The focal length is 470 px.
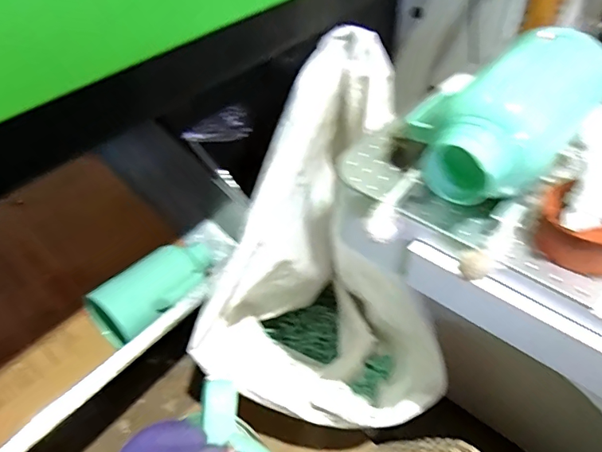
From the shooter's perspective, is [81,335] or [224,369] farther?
[81,335]

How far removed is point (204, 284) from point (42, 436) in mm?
332

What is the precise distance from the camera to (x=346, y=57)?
97.0 centimetres

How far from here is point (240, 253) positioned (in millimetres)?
809

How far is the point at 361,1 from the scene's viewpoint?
1039 mm

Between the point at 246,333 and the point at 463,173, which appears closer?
the point at 463,173

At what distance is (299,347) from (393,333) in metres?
0.27

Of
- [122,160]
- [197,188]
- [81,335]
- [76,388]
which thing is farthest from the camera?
[197,188]

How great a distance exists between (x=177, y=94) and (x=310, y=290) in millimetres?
559

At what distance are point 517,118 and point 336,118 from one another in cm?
54.2

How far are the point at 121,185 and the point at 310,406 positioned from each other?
63.1 centimetres

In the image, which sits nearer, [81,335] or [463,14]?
[81,335]

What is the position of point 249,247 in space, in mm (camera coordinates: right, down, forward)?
(-89, 38, 812)

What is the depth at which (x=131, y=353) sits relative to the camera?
0.77m

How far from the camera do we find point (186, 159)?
1080 millimetres

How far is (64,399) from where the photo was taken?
0.71 metres

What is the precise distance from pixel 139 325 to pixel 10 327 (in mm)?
276

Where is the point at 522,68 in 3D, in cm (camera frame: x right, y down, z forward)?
(24.5, -17.4, 51.8)

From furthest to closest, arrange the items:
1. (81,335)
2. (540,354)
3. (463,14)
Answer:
(463,14)
(81,335)
(540,354)

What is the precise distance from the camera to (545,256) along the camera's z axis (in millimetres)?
489

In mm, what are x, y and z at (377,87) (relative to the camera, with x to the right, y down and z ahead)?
(156, -284, 964)

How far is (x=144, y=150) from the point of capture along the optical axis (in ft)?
3.33

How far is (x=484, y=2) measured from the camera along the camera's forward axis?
124.0 centimetres
